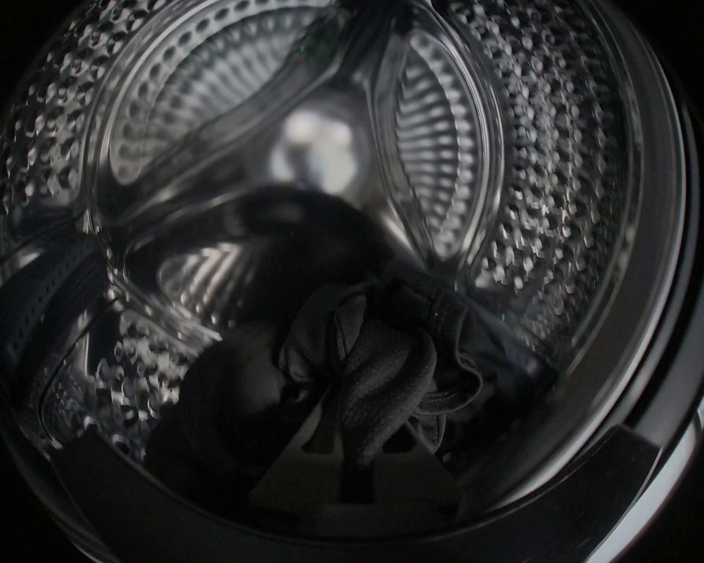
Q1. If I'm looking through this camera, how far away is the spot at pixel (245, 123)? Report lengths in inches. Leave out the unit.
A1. 4.2

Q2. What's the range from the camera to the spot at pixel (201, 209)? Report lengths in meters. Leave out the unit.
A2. 0.132

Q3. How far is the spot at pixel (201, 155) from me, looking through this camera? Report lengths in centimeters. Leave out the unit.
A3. 10.9

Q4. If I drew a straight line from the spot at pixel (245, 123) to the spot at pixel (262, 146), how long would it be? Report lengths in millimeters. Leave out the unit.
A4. 23

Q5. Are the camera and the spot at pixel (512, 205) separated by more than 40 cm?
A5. No.

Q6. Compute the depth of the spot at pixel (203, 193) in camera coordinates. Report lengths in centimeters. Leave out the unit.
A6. 12.6

